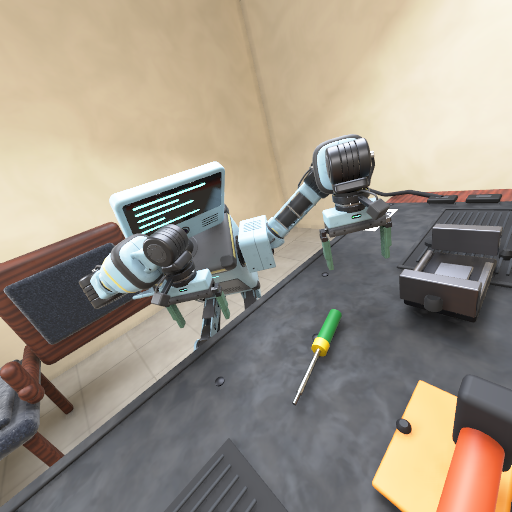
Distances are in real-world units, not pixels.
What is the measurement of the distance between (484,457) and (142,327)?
2337 mm

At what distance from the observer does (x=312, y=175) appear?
711mm

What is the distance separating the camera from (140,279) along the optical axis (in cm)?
50.4

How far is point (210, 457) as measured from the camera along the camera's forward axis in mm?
372

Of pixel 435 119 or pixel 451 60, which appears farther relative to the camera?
pixel 435 119

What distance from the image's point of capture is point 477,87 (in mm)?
1542

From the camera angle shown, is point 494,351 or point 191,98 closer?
point 494,351

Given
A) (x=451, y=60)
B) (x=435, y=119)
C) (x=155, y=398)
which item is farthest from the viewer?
(x=435, y=119)

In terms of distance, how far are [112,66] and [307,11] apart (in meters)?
1.652

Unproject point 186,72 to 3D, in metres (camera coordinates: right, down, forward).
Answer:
(-0.625, -1.651, 2.151)

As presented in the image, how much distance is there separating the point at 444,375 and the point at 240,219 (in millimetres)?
2535

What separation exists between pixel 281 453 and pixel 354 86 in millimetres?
2533

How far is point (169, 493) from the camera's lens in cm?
34.5

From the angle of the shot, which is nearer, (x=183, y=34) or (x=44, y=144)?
(x=44, y=144)

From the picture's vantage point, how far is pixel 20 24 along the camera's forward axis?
1.469 metres

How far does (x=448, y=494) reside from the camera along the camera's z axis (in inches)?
7.94

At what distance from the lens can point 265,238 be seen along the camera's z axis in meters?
0.805

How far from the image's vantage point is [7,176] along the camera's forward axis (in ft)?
5.018

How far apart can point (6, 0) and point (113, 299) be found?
2.121m

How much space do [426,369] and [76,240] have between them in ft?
4.774

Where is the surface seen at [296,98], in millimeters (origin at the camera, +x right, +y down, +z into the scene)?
(413, -1605, 2436)

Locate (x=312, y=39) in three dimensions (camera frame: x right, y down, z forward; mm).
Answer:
(492, -1886, 2082)

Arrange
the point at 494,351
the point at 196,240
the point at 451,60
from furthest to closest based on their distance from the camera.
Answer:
1. the point at 451,60
2. the point at 196,240
3. the point at 494,351
